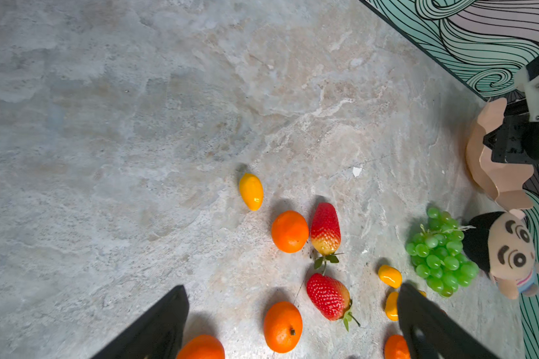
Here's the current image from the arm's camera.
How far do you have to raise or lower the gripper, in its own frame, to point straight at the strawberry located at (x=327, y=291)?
146 mm down
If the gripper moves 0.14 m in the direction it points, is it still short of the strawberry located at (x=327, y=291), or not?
No
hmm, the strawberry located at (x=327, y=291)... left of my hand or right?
Right
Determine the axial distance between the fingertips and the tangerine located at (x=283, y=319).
72 mm
